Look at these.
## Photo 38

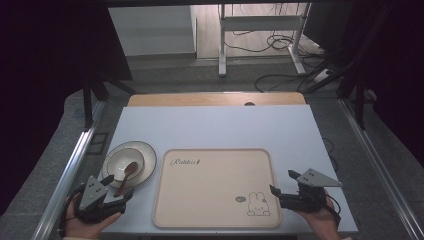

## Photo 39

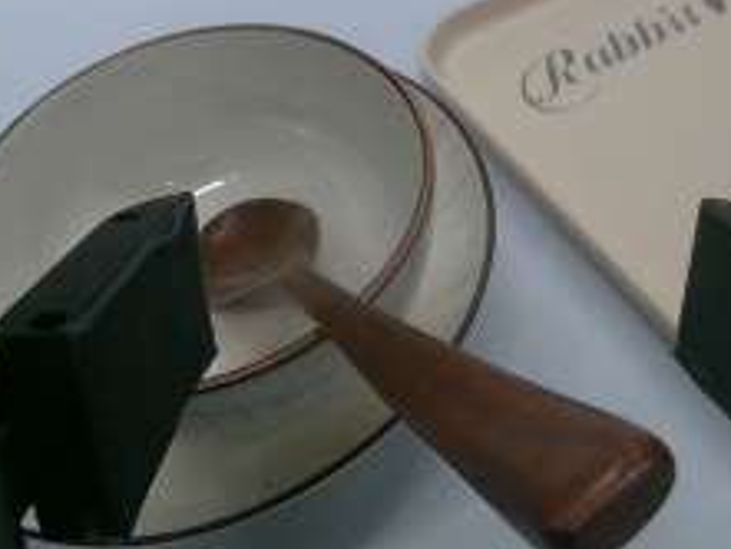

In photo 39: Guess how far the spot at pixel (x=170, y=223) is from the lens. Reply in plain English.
Its depth is about 9.9 cm.
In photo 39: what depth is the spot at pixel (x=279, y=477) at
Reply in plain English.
Estimated at 16.6 cm.
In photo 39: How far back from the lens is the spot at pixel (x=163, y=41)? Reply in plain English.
20.3 cm or so.
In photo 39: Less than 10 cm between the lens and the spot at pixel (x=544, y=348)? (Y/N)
N
